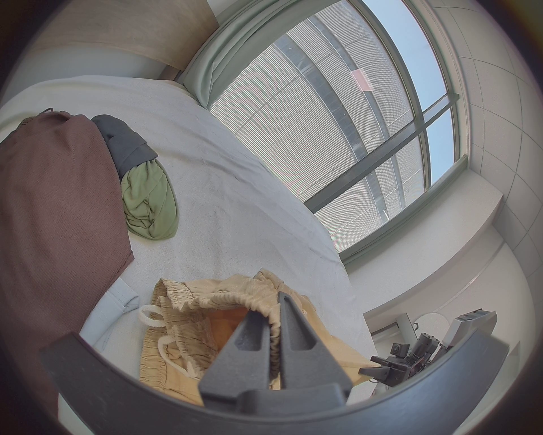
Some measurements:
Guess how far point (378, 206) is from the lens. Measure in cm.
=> 158.3 cm
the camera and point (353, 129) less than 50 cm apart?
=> No
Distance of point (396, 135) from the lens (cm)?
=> 110.6 cm
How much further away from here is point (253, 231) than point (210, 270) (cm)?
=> 18.4 cm
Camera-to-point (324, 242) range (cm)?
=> 112.1 cm
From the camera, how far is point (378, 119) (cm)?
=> 103.3 cm
